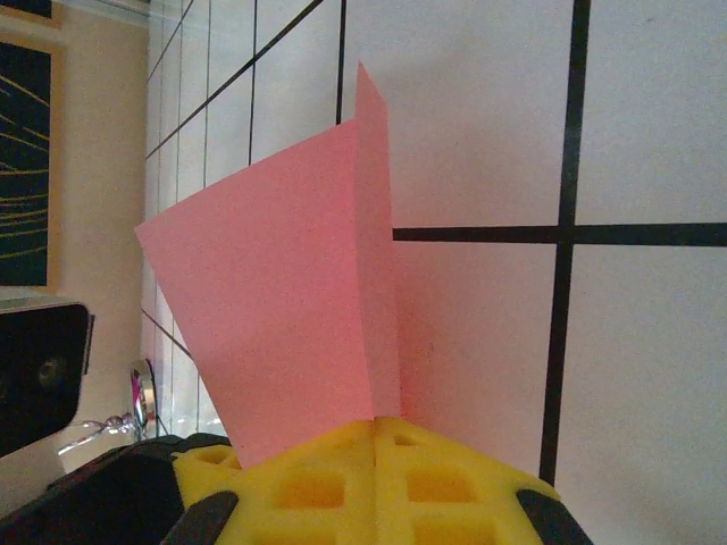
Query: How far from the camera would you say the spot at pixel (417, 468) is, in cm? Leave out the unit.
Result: 7.0
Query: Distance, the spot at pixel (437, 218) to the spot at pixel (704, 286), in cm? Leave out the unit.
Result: 6.8
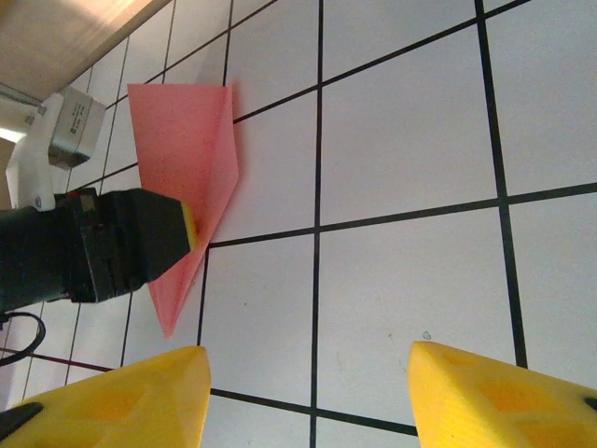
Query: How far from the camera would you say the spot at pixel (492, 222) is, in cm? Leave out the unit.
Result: 16.4
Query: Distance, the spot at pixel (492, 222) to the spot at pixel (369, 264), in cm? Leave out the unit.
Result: 6.2
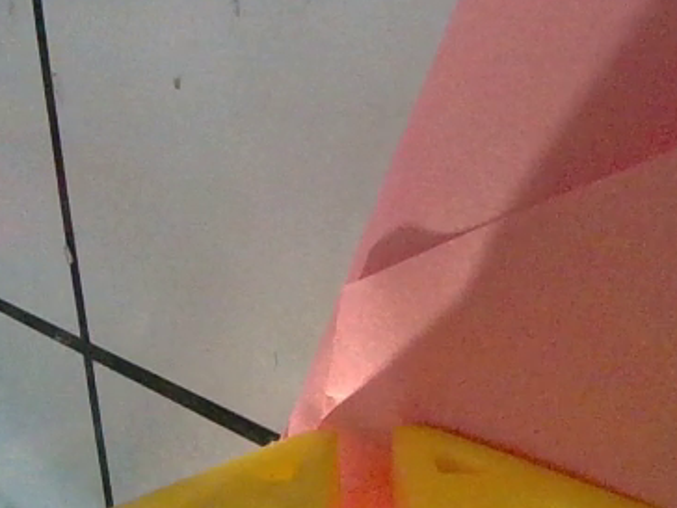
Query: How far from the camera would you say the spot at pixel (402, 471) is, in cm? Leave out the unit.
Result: 7.9
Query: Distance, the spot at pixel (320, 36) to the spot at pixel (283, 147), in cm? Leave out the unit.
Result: 1.7
